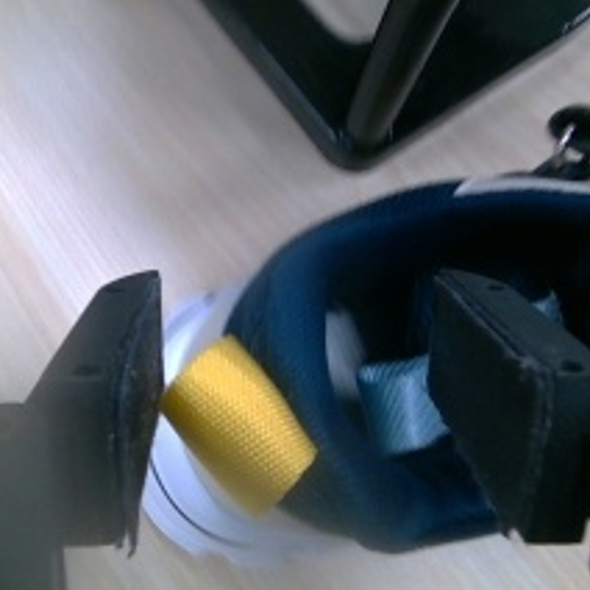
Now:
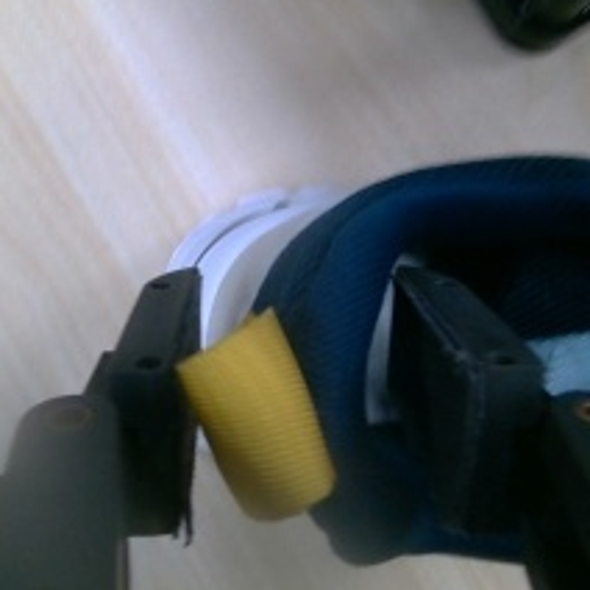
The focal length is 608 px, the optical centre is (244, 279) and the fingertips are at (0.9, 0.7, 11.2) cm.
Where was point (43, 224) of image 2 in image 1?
out of view
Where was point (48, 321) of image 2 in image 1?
out of view
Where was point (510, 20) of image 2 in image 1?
[332, 145]
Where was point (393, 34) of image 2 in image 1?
[238, 160]
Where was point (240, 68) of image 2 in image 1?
[106, 191]
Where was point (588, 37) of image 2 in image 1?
[400, 160]
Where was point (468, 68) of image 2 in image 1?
[305, 186]
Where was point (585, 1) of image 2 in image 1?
[387, 123]
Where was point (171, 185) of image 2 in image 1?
[41, 295]
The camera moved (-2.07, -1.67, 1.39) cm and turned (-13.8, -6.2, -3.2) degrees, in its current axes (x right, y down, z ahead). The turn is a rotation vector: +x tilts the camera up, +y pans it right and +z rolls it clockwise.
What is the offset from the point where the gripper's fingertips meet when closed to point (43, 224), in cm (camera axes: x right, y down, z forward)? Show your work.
Match in image 1: out of view, so can't triangulate
Depth ≈ 18.4 cm
Right of the camera = (x − centre x) × depth ÷ focal length = (43 − 244) × 18.4 ÷ 608 = -6.1 cm
Down from the camera = (y − centre y) × depth ÷ focal length = (224 − 279) × 18.4 ÷ 608 = -1.7 cm
Offset = (right, down, depth) − fingertips = (-6.1, -1.7, 18.4) − (0.9, 0.7, 11.2) = (-7.0, -2.4, 7.2) cm
Between the fingers? no
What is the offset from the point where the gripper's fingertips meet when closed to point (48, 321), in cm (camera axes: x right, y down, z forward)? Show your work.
Match in image 1: out of view, so can't triangulate
Depth ≈ 18.1 cm
Right of the camera = (x − centre x) × depth ÷ focal length = (48 − 244) × 18.1 ÷ 608 = -5.8 cm
Down from the camera = (y − centre y) × depth ÷ focal length = (321 − 279) × 18.1 ÷ 608 = 1.3 cm
Offset = (right, down, depth) − fingertips = (-5.8, 1.3, 18.1) − (0.9, 0.7, 11.2) = (-6.7, 0.6, 6.9) cm
Between the fingers? no
